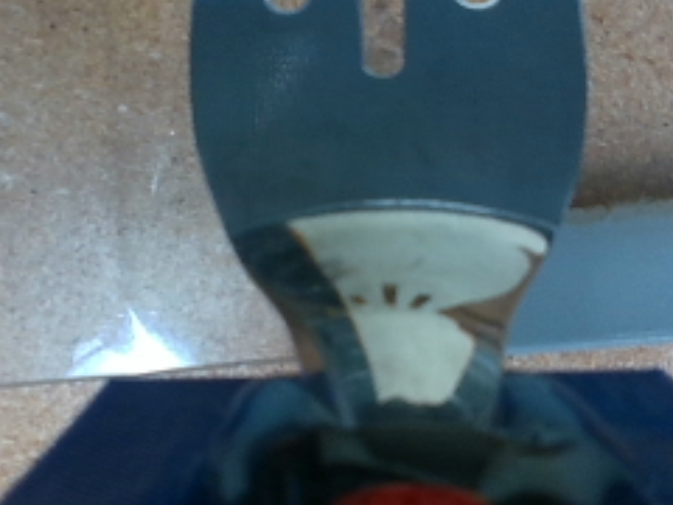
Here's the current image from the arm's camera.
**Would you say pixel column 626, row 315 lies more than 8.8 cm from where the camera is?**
yes

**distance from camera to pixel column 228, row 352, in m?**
0.199 m, roughly.

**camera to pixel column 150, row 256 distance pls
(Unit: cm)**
It's roughly 20.1 cm from the lens.

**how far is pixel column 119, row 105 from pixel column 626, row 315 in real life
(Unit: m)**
Straight line: 0.127 m.

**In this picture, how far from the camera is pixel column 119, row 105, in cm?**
It's about 20.0 cm away.

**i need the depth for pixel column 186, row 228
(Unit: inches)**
I'd say 7.9 in.

